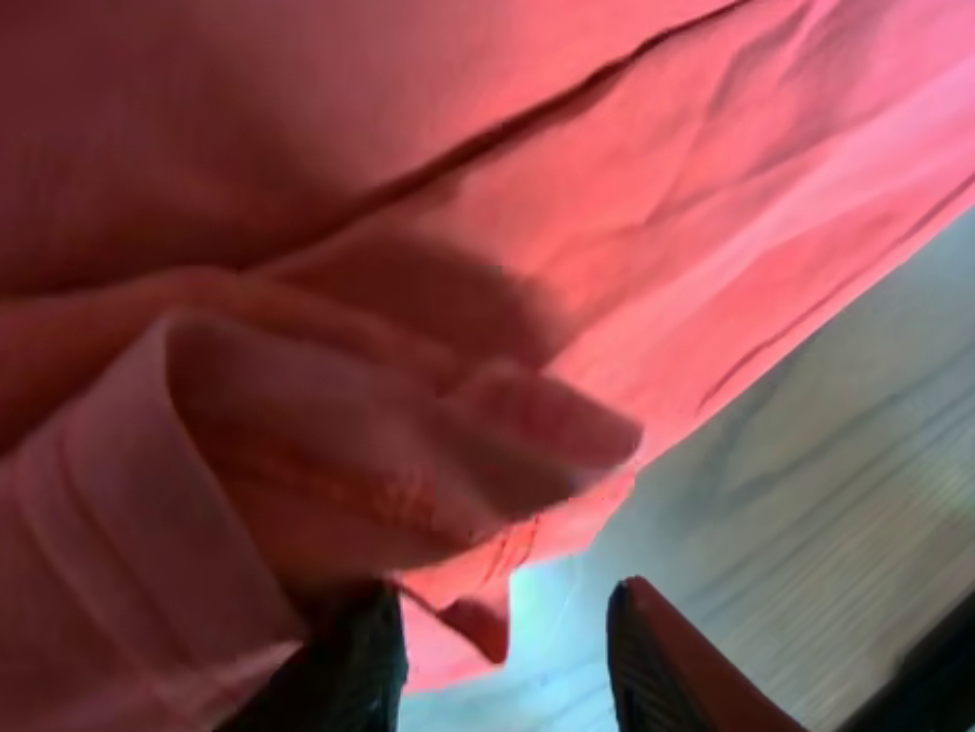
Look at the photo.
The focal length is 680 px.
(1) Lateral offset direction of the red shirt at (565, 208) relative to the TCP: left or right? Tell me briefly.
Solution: From the hand's current position, the red shirt at (565, 208) is to the right.
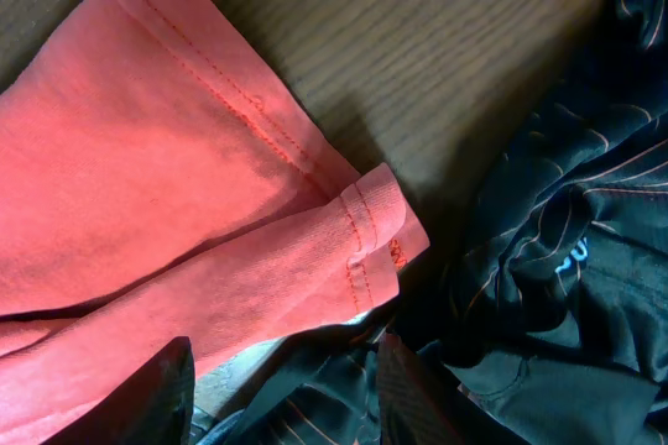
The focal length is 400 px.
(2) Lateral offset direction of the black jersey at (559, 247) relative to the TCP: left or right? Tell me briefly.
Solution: From the hand's current position, the black jersey at (559, 247) is to the right.
